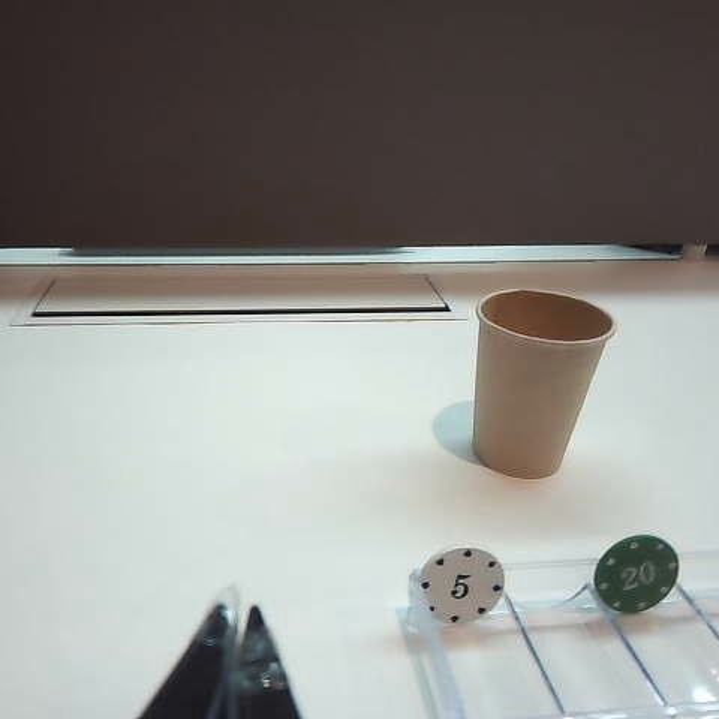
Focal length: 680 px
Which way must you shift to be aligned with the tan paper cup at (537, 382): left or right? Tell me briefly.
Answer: For alignment with the tan paper cup at (537, 382), the direction of travel is right.
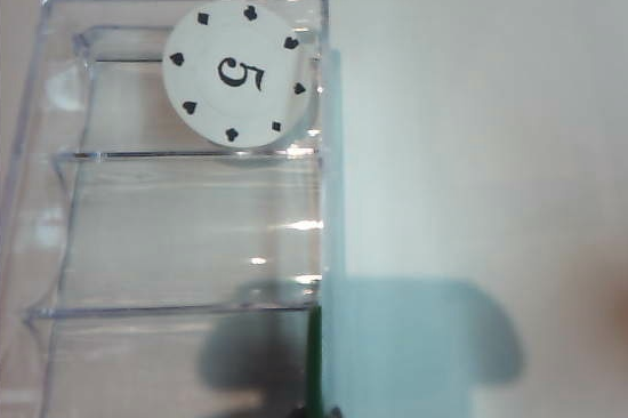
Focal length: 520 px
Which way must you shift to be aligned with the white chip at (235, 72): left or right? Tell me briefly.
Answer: For alignment with the white chip at (235, 72), the direction of travel is left.
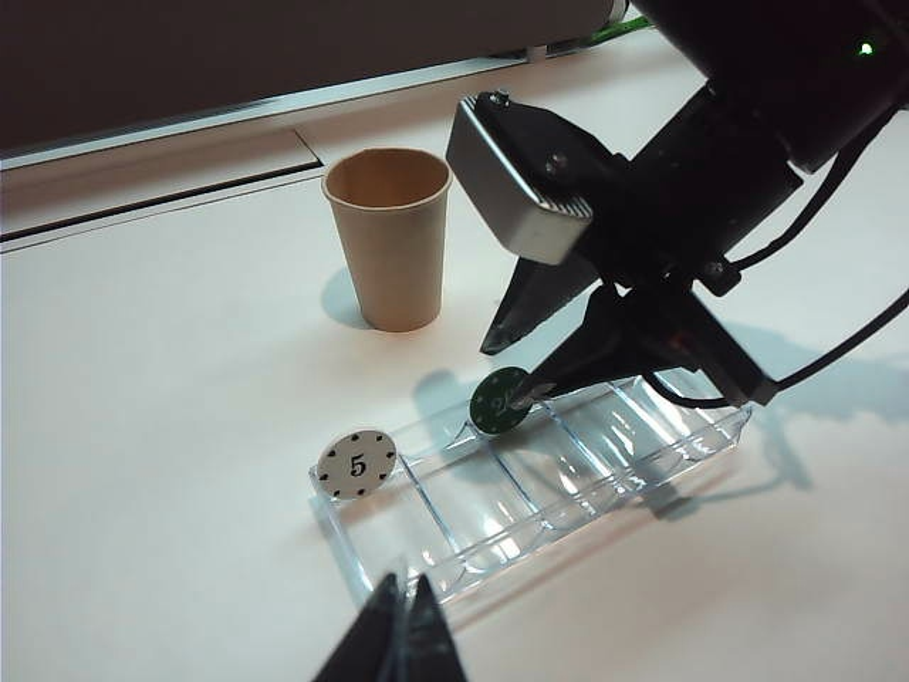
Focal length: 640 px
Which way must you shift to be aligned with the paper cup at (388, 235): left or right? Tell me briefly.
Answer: For alignment with the paper cup at (388, 235), the direction of travel is left.
